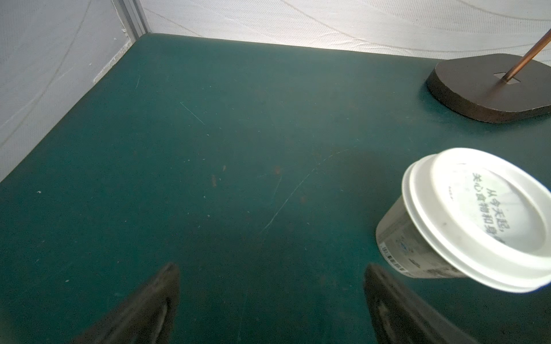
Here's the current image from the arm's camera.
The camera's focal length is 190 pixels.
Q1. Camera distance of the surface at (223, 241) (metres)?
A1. 0.157

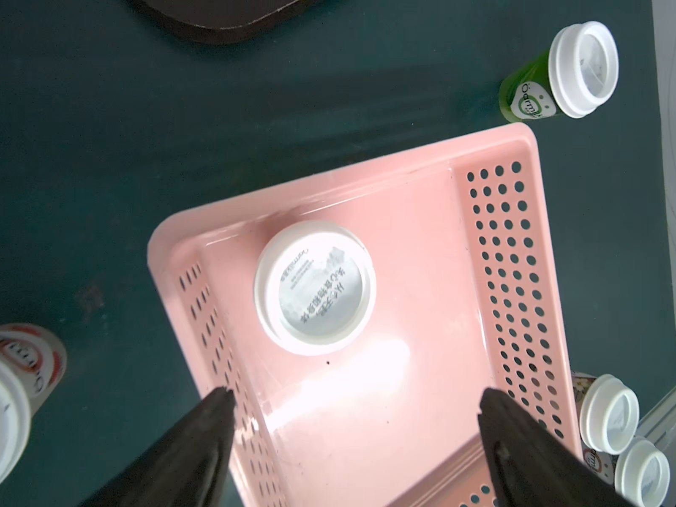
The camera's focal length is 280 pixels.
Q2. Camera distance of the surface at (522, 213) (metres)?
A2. 0.213

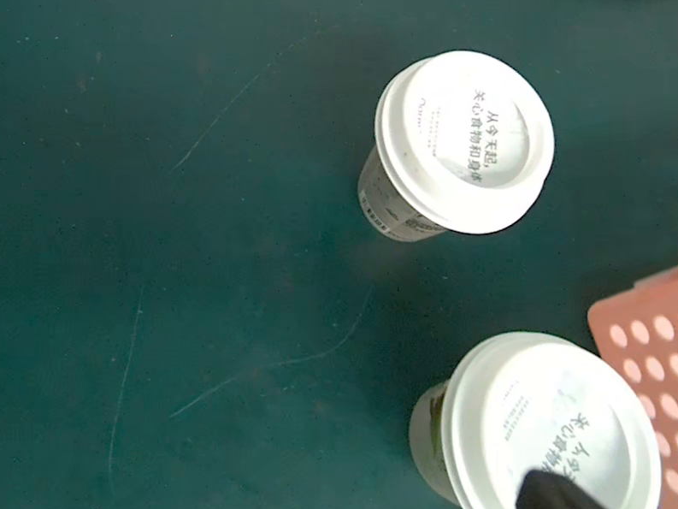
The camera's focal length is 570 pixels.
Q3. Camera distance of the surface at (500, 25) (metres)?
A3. 0.355

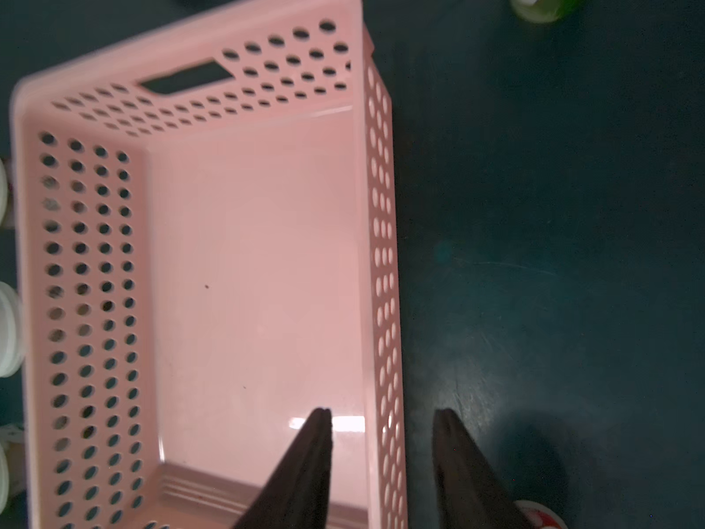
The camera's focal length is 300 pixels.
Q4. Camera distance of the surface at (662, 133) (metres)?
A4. 0.144

